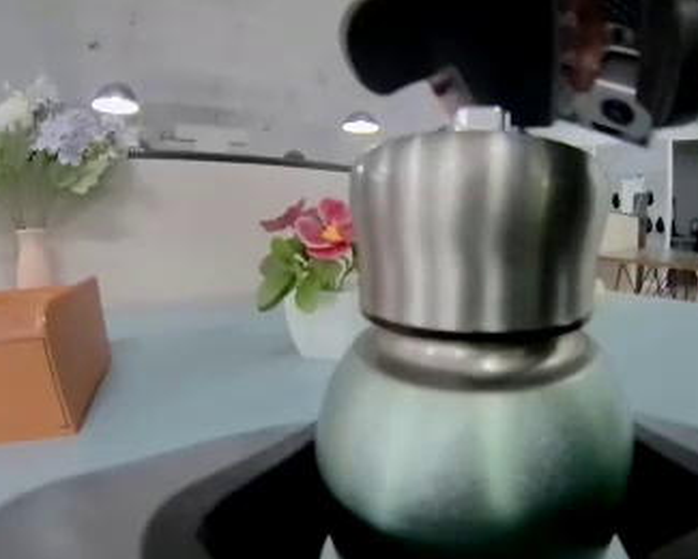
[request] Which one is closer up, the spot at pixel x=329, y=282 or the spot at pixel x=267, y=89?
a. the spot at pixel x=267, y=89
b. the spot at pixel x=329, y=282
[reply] b. the spot at pixel x=329, y=282
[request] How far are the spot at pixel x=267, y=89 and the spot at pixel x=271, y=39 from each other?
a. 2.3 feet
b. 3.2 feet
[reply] b. 3.2 feet
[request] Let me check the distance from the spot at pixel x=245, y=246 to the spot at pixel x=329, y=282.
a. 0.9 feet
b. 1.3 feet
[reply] b. 1.3 feet
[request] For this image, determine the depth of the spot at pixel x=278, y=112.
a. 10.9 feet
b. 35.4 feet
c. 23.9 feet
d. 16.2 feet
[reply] d. 16.2 feet
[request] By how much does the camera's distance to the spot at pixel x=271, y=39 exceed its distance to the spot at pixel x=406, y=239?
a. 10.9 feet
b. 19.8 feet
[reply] a. 10.9 feet
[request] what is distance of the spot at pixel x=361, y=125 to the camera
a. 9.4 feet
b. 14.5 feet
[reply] b. 14.5 feet
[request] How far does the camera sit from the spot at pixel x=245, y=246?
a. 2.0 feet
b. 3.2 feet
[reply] a. 2.0 feet
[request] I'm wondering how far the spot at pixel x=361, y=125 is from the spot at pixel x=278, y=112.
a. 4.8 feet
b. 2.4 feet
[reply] a. 4.8 feet
